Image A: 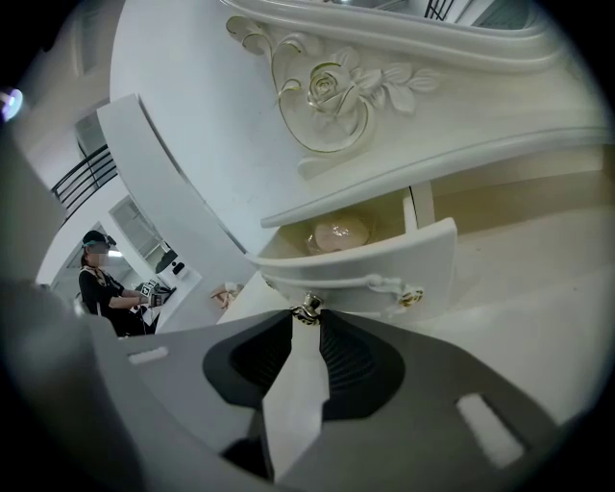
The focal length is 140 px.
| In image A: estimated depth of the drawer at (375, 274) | 86 mm |
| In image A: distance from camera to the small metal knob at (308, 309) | 107 mm |
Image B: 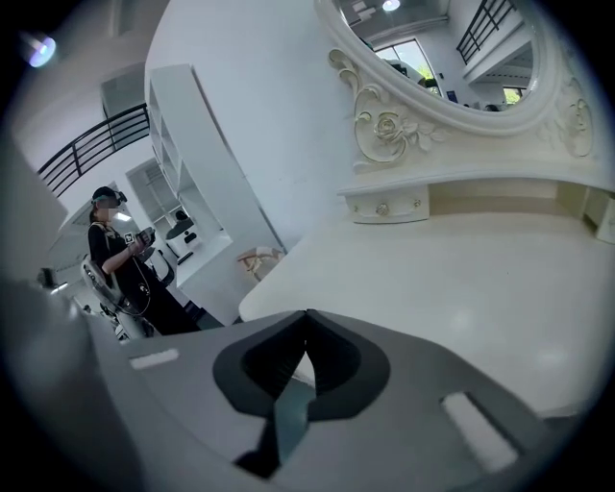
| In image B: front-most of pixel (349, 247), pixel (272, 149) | pixel (349, 247) |
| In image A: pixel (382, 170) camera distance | 84 mm |
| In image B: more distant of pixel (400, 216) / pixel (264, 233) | pixel (264, 233) |
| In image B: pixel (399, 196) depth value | 247 mm |
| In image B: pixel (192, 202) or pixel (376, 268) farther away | pixel (192, 202) |
